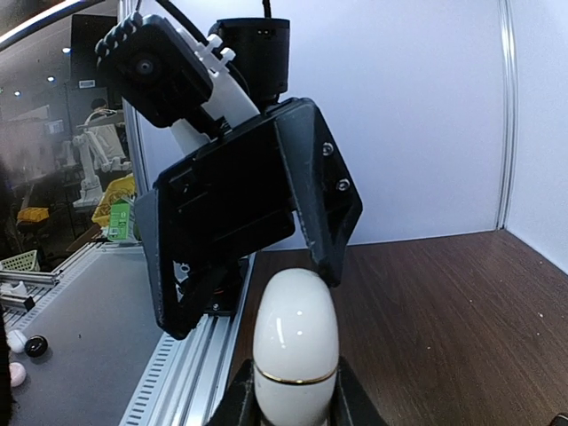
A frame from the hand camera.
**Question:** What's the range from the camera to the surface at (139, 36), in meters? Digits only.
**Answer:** 0.096

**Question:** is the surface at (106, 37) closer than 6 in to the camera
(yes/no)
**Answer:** yes

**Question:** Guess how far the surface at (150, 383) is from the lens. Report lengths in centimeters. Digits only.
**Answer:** 34.2

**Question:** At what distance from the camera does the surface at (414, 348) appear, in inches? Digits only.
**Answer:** 15.0

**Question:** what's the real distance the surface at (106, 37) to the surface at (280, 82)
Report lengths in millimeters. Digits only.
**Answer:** 134

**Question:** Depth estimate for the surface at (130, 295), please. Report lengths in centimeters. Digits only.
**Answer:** 55.6

